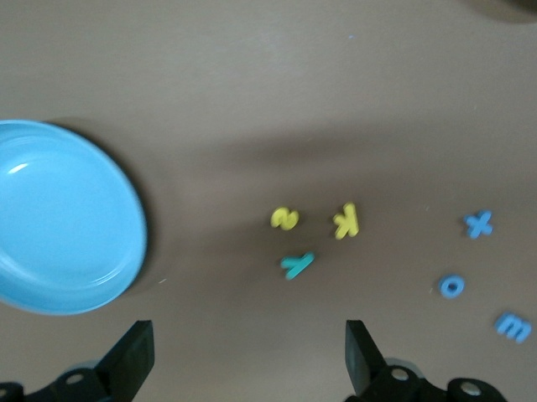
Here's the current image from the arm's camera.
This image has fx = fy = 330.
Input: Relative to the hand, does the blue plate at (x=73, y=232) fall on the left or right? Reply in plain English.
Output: Should be left.
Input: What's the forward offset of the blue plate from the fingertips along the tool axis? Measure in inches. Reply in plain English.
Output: 6.4 in ahead.
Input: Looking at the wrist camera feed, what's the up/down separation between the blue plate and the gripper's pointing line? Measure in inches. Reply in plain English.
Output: 0.8 in up relative to the gripper axis.
